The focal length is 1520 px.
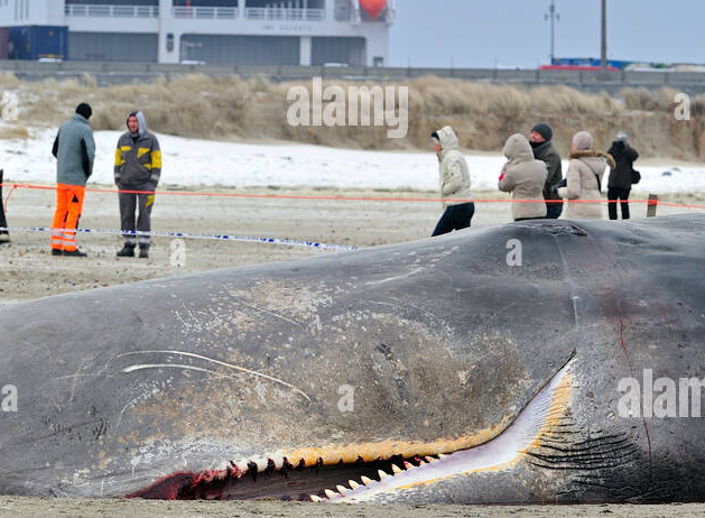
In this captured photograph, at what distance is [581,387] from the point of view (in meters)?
5.03

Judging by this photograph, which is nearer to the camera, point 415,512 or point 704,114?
point 415,512

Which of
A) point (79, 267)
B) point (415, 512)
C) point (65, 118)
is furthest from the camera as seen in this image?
point (65, 118)

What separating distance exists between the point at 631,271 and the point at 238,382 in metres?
1.44

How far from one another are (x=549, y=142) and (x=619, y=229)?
9.18 meters

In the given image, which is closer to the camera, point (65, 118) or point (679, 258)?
point (679, 258)

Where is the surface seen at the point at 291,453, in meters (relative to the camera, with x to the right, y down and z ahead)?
(-0.20, 0.63, 4.95)

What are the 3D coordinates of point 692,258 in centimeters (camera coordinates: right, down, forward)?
(121, 0, 544)

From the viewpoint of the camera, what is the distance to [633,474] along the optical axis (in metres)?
5.09

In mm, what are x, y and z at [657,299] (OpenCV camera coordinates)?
(1050, 140, 5246)

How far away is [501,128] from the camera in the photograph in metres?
40.3

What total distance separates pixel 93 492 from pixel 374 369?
99cm

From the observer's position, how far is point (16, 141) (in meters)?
34.0

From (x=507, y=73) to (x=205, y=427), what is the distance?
1870 inches

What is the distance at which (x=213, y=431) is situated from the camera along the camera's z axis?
4.95 m

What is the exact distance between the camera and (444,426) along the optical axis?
5.01 meters

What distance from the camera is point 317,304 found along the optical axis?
5.19 meters

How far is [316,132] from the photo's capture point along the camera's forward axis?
39710mm

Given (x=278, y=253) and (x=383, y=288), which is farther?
(x=278, y=253)

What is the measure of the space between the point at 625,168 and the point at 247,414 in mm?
14515

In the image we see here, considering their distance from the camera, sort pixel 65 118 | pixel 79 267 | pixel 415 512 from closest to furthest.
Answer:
pixel 415 512 → pixel 79 267 → pixel 65 118

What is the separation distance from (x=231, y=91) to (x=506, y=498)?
37199mm

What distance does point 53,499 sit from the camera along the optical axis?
194 inches
